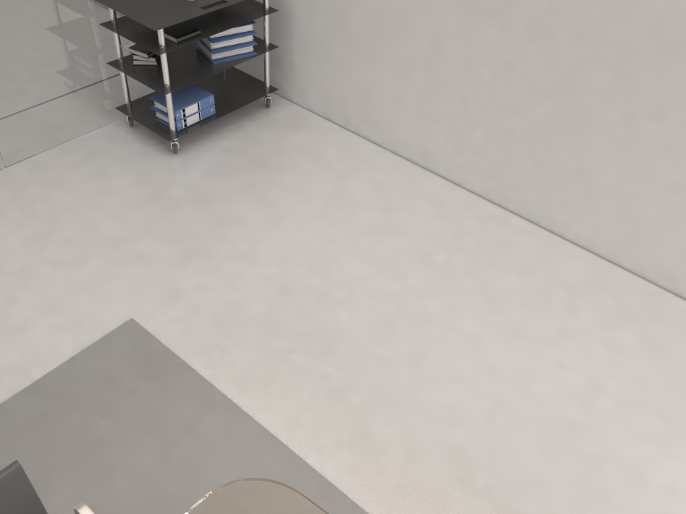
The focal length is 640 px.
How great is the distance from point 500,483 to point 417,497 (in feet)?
1.16

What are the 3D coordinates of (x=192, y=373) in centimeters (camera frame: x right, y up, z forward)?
(-68, -53, 291)

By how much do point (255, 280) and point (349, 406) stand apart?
90 cm

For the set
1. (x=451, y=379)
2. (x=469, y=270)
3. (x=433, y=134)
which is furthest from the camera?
(x=433, y=134)

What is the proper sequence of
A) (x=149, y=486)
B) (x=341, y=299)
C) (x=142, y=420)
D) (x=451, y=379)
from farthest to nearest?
(x=341, y=299)
(x=451, y=379)
(x=142, y=420)
(x=149, y=486)

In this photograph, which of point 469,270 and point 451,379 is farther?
point 469,270

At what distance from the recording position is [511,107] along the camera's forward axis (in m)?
3.60

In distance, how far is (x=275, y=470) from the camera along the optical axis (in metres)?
2.59

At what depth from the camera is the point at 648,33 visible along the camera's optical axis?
2949mm

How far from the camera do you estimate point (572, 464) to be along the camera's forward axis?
271cm

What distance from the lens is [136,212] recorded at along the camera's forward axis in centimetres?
371

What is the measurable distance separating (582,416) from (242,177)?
239 centimetres

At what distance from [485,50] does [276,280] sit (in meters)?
1.71

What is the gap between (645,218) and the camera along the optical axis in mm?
3417

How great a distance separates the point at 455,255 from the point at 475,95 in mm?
942

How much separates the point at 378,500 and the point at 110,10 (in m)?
3.16

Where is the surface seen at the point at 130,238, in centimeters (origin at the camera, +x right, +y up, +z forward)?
(-117, 10, 355)

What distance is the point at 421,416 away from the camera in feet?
9.29

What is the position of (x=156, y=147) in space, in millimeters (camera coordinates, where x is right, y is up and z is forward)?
(-1223, 718, 4205)

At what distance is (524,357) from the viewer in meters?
3.12

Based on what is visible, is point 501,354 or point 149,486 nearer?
point 149,486

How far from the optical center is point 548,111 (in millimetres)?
3471

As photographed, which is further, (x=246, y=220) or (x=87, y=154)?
(x=87, y=154)
